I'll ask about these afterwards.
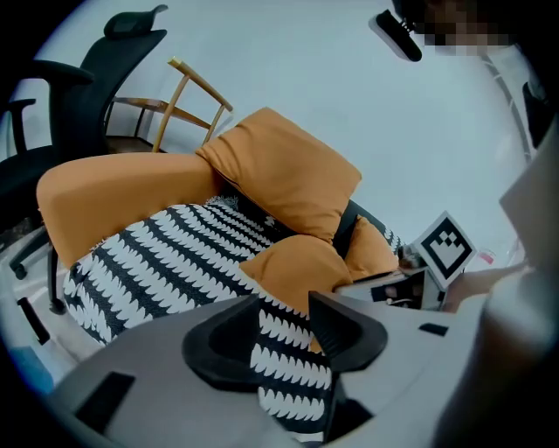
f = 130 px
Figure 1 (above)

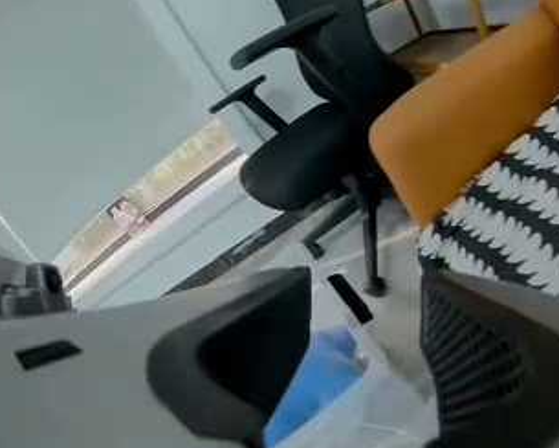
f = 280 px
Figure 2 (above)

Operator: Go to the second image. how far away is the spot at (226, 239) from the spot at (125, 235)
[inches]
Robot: 28.2in.
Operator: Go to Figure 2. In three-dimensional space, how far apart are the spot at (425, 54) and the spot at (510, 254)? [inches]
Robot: 28.8in.
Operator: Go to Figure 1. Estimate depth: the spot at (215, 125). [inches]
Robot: 19.8in.
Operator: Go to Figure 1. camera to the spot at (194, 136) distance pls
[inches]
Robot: 22.3in.
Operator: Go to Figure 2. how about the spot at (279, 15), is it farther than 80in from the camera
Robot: No.
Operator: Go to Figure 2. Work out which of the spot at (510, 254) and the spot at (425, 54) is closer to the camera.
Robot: The spot at (510, 254).
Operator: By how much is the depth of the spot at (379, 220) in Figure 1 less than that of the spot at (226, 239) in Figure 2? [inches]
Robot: 36.3in.
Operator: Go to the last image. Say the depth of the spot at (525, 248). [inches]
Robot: 9.5in.
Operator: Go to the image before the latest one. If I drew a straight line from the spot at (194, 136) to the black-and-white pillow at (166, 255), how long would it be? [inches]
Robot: 27.5in.
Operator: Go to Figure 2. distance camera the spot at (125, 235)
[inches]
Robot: 67.6in.
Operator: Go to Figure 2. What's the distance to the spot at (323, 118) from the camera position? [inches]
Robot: 32.3in.
